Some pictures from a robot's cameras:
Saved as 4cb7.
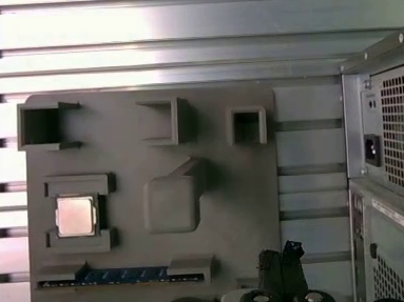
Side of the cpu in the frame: left.
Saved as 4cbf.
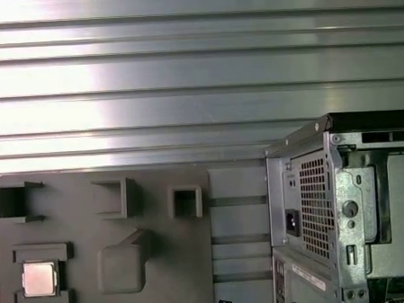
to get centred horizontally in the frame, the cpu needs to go right.
